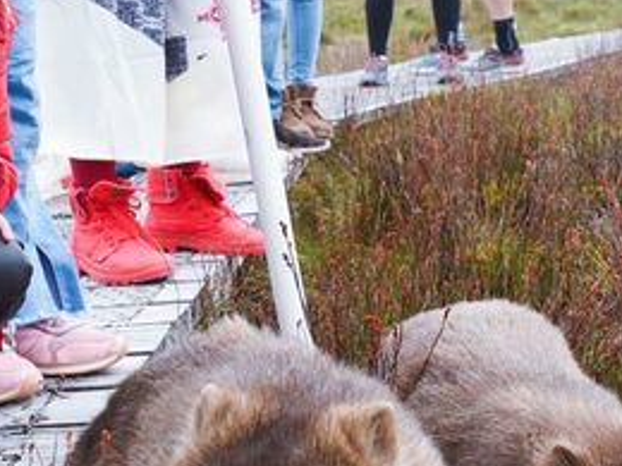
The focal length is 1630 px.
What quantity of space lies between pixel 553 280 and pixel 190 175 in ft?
4.02

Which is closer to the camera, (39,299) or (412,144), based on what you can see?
(39,299)

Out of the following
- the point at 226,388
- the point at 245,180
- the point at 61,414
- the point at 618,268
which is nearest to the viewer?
the point at 226,388

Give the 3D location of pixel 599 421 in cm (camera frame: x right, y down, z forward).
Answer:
(68, 45, 391)

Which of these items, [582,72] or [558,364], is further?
[582,72]

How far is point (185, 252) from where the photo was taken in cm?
537

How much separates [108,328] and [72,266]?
0.23 meters

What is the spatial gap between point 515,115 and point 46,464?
4.49m

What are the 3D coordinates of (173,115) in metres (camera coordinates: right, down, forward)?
(-0.42, -0.36, 5.00)

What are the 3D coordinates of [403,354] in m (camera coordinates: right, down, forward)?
(0.25, 0.33, 4.43)

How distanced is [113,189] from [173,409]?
70.2 inches

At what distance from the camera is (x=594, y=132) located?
23.9 ft

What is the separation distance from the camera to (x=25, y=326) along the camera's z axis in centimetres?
415

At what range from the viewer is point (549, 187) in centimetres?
597

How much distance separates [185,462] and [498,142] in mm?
4267

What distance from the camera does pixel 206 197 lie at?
17.6 feet

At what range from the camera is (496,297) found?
5.34 metres

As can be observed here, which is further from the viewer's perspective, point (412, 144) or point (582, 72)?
point (582, 72)

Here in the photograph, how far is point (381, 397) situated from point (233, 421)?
0.48 meters

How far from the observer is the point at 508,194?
20.1ft

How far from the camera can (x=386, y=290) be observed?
5030mm

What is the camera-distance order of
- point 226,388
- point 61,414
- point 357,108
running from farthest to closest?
point 357,108
point 61,414
point 226,388

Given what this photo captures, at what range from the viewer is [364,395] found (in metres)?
3.29
